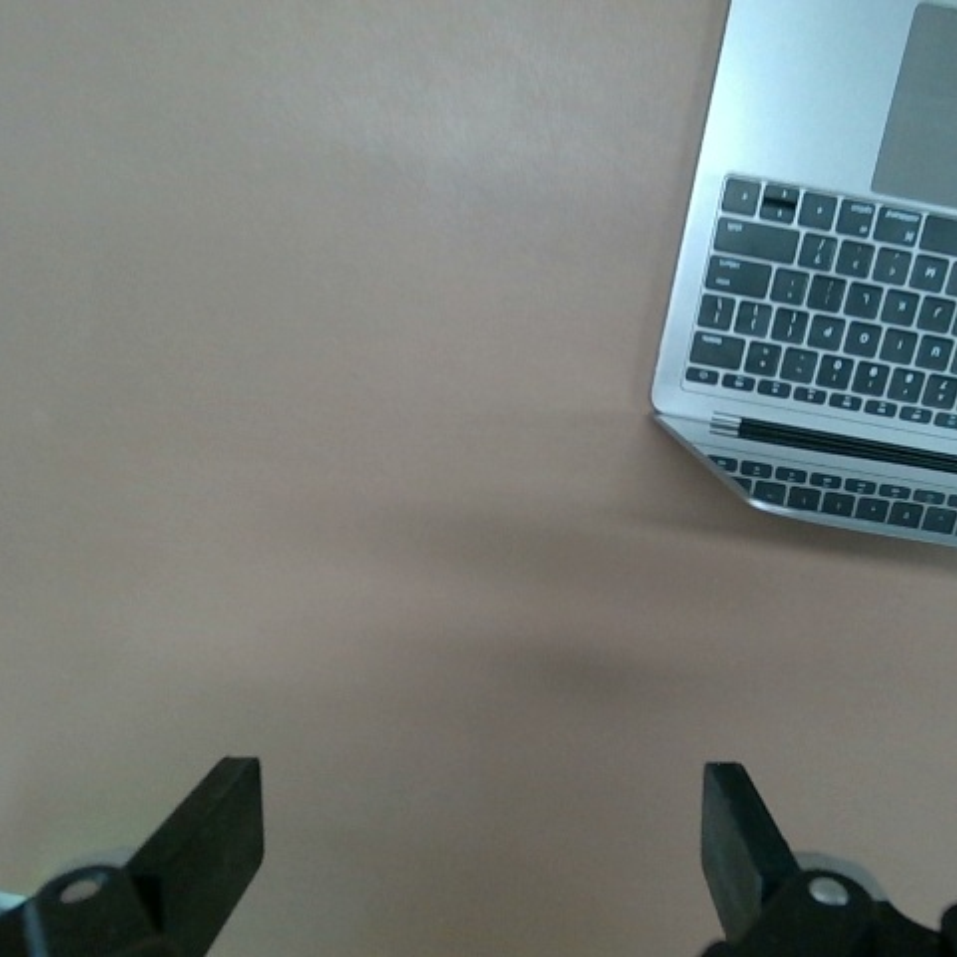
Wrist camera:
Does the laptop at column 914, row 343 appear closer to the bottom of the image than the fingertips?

No.

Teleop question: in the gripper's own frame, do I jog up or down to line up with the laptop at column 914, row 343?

Up.

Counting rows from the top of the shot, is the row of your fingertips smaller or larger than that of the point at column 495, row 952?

Smaller.

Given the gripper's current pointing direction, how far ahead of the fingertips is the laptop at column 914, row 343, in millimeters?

234 mm.

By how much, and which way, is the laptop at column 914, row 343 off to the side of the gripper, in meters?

0.202 m to the right.

